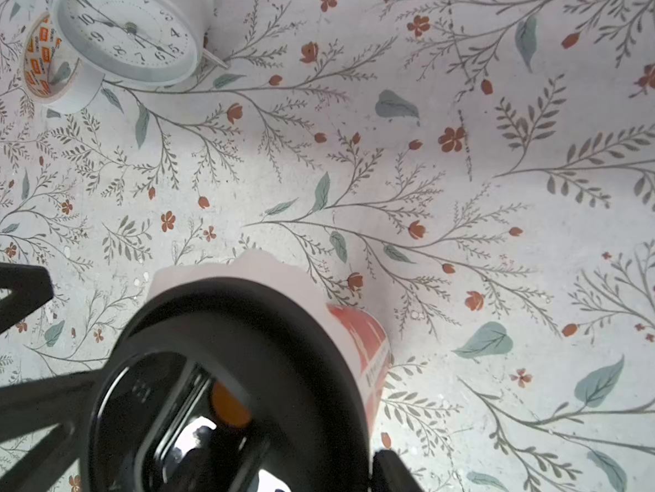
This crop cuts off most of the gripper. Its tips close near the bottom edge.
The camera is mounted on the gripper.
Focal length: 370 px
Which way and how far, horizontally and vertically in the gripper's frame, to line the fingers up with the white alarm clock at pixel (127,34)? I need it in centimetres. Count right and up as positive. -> -12.5, 10.5
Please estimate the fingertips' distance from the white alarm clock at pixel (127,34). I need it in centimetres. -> 30.0
